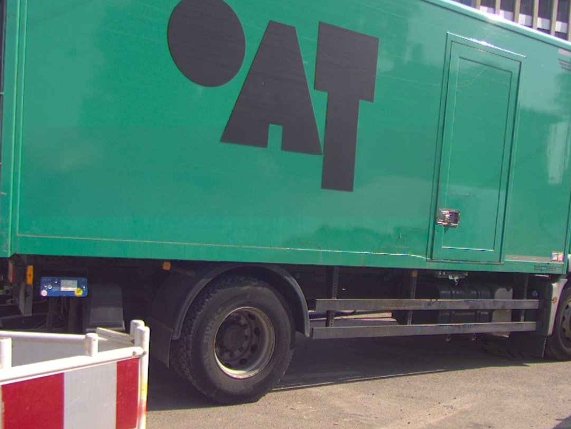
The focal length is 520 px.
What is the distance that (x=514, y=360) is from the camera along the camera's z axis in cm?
644

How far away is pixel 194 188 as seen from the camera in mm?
3920

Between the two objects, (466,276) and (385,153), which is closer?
(385,153)

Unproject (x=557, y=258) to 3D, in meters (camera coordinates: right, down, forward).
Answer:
(3.12, 0.51, 6.50)

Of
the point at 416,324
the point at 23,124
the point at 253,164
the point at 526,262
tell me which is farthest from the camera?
the point at 526,262

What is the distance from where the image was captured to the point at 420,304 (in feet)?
18.1

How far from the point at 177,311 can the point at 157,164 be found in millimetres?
1080

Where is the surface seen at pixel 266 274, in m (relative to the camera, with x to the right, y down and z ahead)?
(-0.18, 0.52, 4.69)

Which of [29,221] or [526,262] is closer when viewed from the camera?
[29,221]

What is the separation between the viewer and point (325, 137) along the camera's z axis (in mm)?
4729

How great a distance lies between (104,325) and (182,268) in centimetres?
75

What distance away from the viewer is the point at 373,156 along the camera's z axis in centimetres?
496

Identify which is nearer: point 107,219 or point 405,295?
point 107,219

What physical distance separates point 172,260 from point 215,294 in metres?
0.51

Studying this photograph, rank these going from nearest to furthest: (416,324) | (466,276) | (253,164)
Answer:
(253,164) → (416,324) → (466,276)

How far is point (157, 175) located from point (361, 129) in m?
2.00

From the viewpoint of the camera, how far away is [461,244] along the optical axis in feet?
18.6

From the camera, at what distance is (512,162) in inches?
238

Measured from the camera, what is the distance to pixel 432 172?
17.7ft

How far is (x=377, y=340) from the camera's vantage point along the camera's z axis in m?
7.01

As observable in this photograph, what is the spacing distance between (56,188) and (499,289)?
4942 mm

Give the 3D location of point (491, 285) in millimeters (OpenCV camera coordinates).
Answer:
(2299, 785, 6197)

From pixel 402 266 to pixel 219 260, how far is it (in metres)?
2.17
